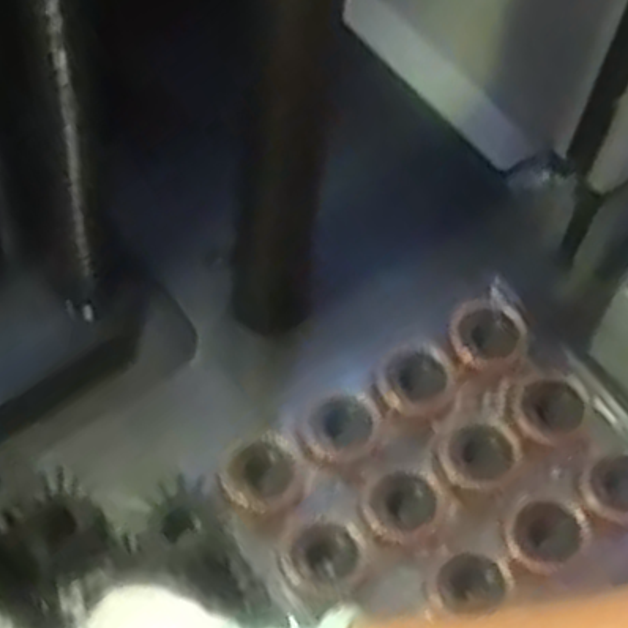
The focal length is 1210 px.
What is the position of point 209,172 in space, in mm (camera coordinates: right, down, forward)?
(-50, -67, 589)

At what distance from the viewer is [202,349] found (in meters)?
0.596

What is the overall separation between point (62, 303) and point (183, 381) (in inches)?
2.79

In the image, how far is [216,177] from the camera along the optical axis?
1.932 ft

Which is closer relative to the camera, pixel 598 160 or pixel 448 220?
pixel 598 160

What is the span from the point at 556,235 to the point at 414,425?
0.485ft

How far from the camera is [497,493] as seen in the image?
1.755ft

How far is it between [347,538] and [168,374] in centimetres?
12.8

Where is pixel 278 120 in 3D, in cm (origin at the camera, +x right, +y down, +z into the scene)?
(-1.4, -7.6, 48.9)

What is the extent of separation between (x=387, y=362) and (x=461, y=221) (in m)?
0.117

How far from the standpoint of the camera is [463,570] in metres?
0.514

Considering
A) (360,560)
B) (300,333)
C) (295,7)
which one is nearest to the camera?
(295,7)

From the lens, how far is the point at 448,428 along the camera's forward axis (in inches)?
21.78

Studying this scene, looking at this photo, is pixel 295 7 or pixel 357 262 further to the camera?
pixel 357 262

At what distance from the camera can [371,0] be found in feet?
2.333

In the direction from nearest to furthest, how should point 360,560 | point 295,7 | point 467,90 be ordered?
point 295,7
point 360,560
point 467,90

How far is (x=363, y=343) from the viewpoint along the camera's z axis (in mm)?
621

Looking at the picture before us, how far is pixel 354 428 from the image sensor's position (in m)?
0.549

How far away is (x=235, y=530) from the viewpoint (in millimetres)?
516

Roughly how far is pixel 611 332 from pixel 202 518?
0.217m

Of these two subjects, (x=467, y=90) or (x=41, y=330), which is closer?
(x=41, y=330)

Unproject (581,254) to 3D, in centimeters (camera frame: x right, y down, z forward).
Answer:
(13.6, -2.9, 63.2)

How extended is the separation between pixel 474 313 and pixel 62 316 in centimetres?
19.4
